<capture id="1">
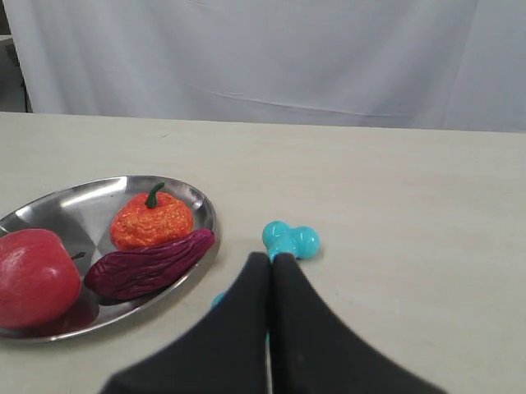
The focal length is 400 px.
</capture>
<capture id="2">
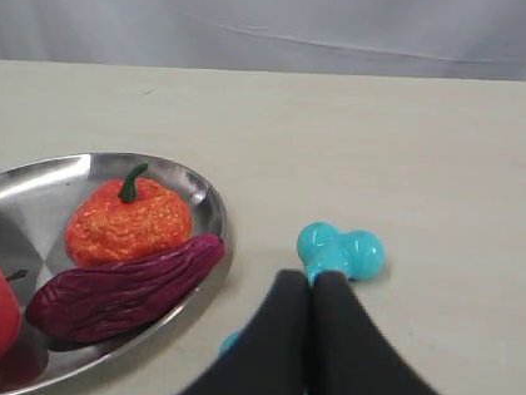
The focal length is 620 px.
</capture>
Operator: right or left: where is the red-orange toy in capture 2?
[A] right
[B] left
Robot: [B] left
